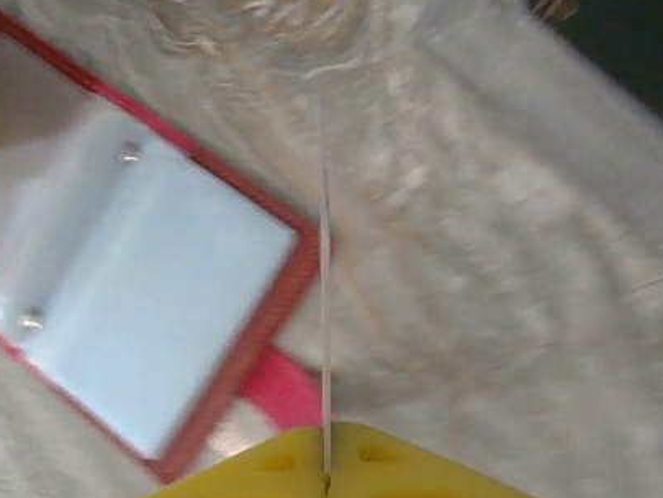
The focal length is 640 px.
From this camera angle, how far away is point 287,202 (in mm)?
215

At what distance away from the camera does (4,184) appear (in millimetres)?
236

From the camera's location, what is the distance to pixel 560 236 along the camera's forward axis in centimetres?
19.9

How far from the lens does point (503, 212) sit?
0.662 feet

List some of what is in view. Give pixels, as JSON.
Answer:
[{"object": "credit card", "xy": [324, 297]}]

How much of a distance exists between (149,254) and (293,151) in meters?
0.061

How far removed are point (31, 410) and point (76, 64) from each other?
0.129m

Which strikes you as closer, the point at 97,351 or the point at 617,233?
the point at 617,233

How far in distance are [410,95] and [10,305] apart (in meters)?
0.160

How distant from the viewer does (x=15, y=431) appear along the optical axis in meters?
0.240

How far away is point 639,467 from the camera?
198 millimetres

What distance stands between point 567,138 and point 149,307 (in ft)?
0.484

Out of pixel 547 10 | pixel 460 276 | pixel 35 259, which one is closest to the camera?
pixel 547 10

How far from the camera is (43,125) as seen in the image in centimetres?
23.1

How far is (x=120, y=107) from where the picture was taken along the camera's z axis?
0.225 m

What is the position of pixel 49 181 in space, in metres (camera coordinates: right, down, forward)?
(-0.103, -0.025, 0.231)

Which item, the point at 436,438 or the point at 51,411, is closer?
the point at 436,438

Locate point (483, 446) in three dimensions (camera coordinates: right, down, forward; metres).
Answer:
(0.048, 0.062, 0.207)
